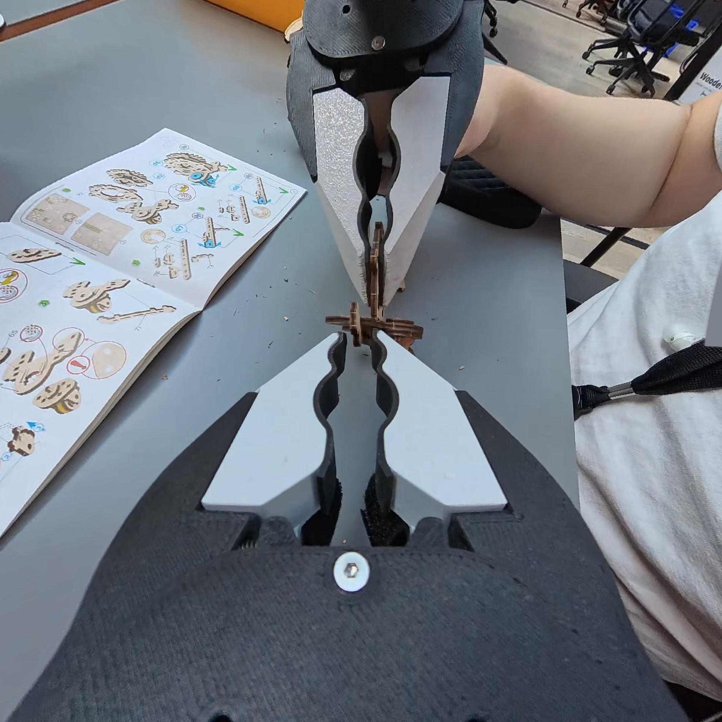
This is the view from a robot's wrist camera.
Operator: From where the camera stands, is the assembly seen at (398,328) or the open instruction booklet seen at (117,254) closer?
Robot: the assembly
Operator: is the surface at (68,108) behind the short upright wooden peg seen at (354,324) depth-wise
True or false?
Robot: true
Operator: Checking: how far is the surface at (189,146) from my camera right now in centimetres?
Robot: roughly 27.1 cm
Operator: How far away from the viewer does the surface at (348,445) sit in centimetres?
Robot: roughly 17.8 cm
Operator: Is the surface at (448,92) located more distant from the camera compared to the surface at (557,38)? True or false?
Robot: false
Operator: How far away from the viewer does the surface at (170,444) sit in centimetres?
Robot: roughly 16.0 cm
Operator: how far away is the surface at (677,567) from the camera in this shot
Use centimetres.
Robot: roughly 16.9 cm
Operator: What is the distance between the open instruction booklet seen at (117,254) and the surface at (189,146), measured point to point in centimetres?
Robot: roughly 13.9 cm
